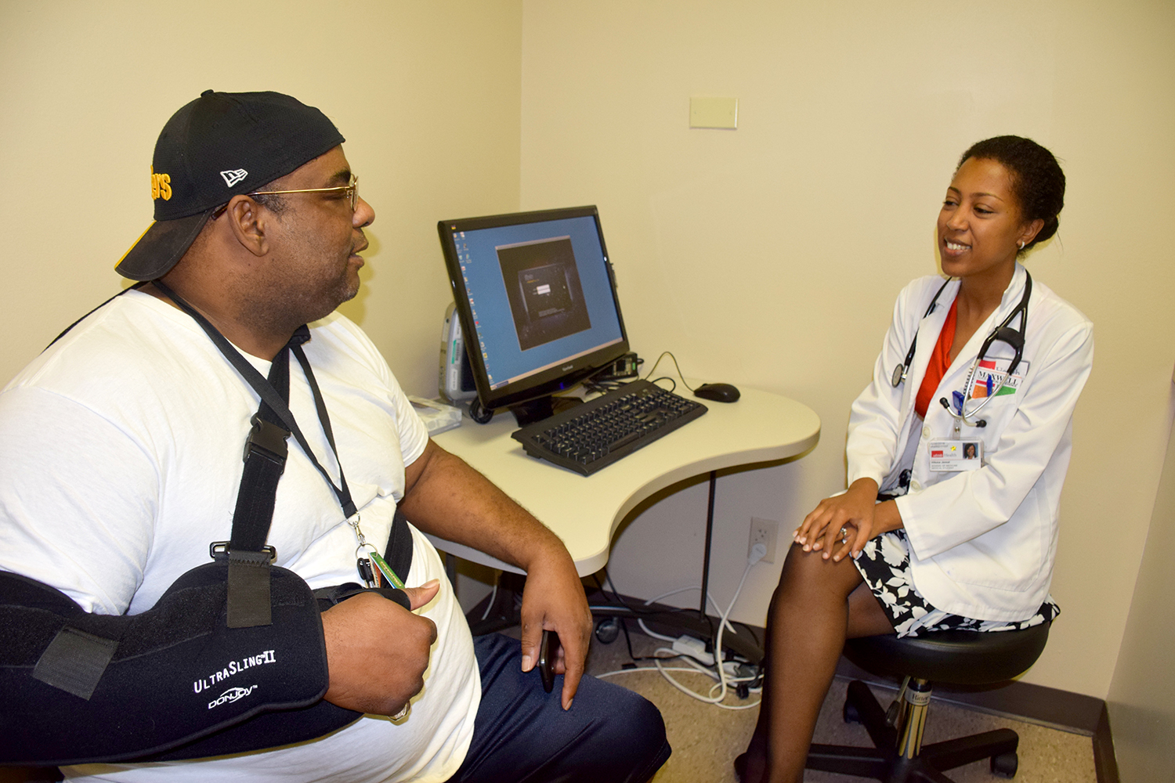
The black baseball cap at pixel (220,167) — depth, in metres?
1.317

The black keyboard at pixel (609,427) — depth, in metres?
2.002

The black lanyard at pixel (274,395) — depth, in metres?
1.342

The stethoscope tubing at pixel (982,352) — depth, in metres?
1.871

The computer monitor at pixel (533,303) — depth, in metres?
2.107

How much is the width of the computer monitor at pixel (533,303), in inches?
16.3

